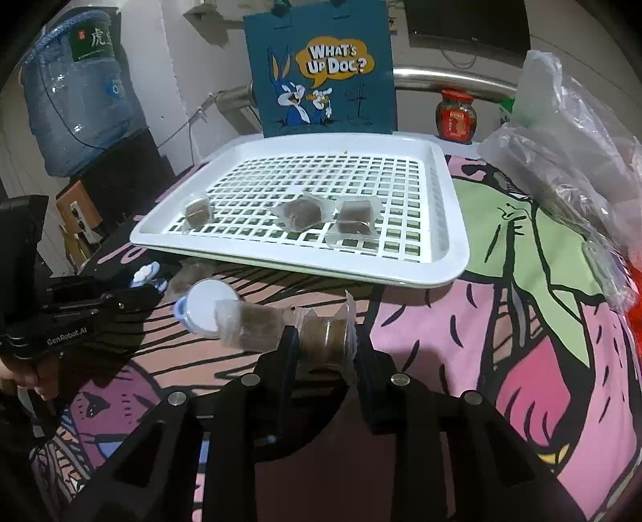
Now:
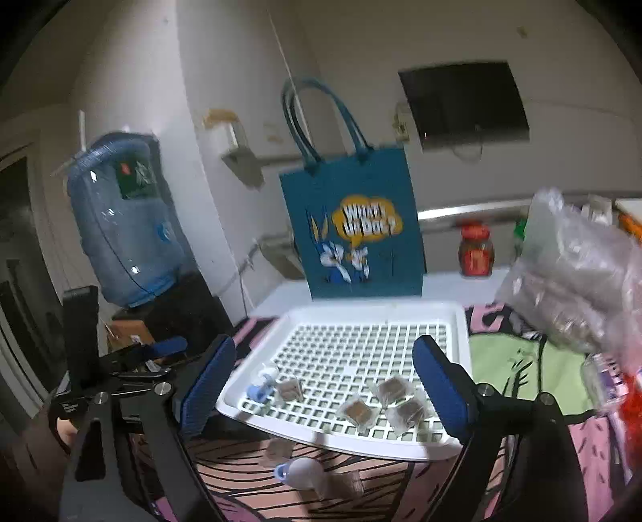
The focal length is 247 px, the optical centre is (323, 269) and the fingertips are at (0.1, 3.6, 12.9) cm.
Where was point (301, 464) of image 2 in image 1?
[206, 289]
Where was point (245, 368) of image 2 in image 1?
[171, 198]
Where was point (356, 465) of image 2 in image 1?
[288, 301]
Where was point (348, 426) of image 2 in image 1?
[282, 242]
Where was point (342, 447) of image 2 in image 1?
[268, 257]
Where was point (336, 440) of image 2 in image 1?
[262, 249]
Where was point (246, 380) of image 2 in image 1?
[170, 211]
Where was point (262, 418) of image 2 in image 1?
[177, 236]
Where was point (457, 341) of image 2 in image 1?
[434, 175]
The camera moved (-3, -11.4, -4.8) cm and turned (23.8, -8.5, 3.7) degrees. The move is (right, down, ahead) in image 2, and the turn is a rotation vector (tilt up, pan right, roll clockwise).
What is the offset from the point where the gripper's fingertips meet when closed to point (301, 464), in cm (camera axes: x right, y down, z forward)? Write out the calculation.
Same point in image 1: (206, 289)
Lens distortion: too large to triangulate
Estimated depth ≈ 18.6 cm
Right of the camera ≈ -2.2 cm
Down from the camera ≈ 19.2 cm
From the fingertips = (right, down, depth) - fingertips = (-2.2, 19.2, 18.6) - (0.1, 3.6, 12.9) = (-2.3, 15.6, 5.7) cm
Would the fingertips close on that exact spot? no
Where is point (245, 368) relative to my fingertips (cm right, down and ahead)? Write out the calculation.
Same point in image 1: (171, 198)
Lens distortion: too large to triangulate
Estimated depth ≈ 34.1 cm
Right of the camera ≈ -11.7 cm
Down from the camera ≈ 15.0 cm
From the fingertips = (right, down, depth) - fingertips = (-11.7, 15.0, 34.1) - (0.1, 3.6, 12.9) = (-11.8, 11.4, 21.2) cm
Would the fingertips close on that exact spot? no
